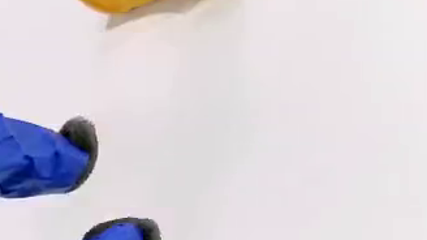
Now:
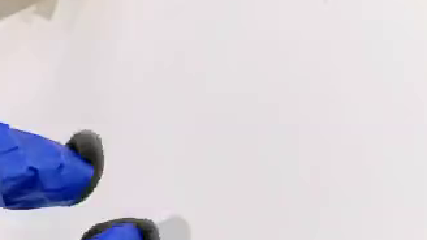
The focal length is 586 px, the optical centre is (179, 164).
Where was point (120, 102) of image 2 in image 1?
[250, 127]
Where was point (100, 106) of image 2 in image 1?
[230, 130]
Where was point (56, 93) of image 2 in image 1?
[184, 116]
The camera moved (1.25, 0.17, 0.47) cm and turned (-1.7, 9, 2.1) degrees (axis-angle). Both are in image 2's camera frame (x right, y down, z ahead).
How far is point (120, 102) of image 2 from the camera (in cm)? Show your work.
Match in image 1: (250, 127)
Lens distortion: small
Corrected for the turn = (250, 127) rotated by (1.7, -9, -2.1) degrees = (156, 109)
Parallax in x = 156 - 120 = 36 px
Pixels from centre = 156 - 179 = -23 px
Depth = (focal length * move right - pixels from centre * move ahead) / parallax = (586 * 1.25 - (-23) * 0.47) / 36 = (732.5 - (-10.81)) / 36 = 743.31 / 36 = 20.6 cm
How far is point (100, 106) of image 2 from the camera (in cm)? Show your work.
Match in image 1: (230, 130)
Lens distortion: small
Corrected for the turn = (230, 130) rotated by (1.7, -9, -2.1) degrees = (136, 112)
Parallax in x = 136 - 100 = 36 px
Pixels from centre = 136 - 179 = -43 px
Depth = (focal length * move right - pixels from centre * move ahead) / parallax = (586 * 1.25 - (-43) * 0.47) / 36 = (732.5 - (-20.21)) / 36 = 752.71 / 36 = 20.9 cm
